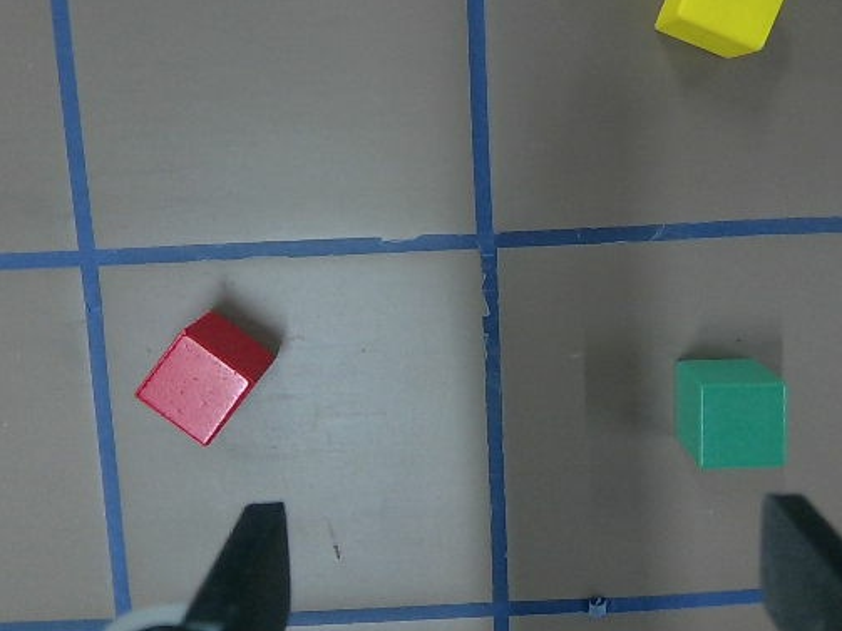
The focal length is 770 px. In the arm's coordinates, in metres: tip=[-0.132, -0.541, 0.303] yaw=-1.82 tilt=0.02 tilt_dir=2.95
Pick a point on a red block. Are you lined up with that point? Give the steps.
Red block: pixel (213, 364)
Going straight down, the gripper lands at: (478, 264)
Error right in the picture ≈ -0.149 m
Error up in the picture ≈ -0.047 m
Picture right, in the arm's axes = (cos(yaw), sin(yaw)) = (cos(-1.82), sin(-1.82)) = (-0.247, -0.969)
Picture up, in the arm's axes = (-sin(yaw), cos(yaw)) = (0.969, -0.247)
Move = error right × picture right + error up × picture up = -0.149 × (-0.247, -0.969) + (-0.047) × (0.969, -0.247) = (-0.009, 0.156) m
New position = tip + move = (-0.132, -0.541) + (-0.009, 0.156) = (-0.141, -0.385) m
Distance to move = √((-0.009)² + 0.156²) = 0.156 m
Lined up (within 0.02 m)? 0.156 ≥ 0.02, so no
